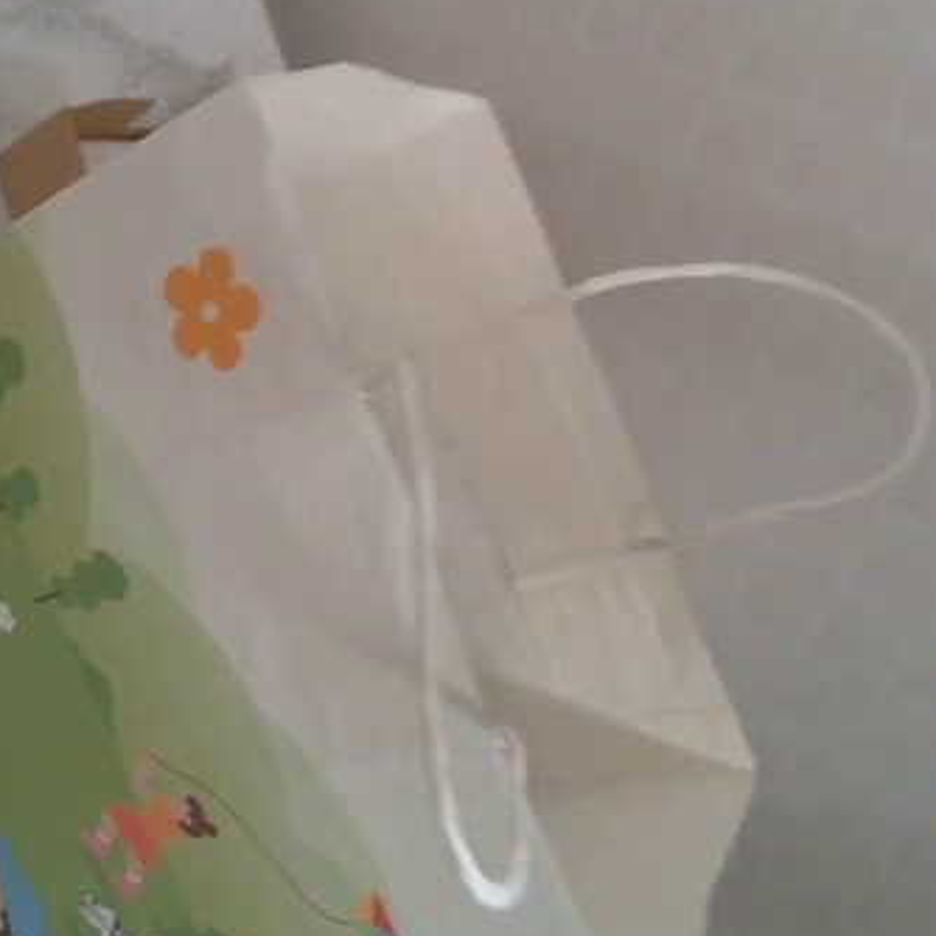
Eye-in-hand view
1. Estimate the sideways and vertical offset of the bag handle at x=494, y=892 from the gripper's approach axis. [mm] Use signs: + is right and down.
(+20, +137)
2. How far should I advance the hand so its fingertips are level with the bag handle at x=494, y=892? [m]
0.072
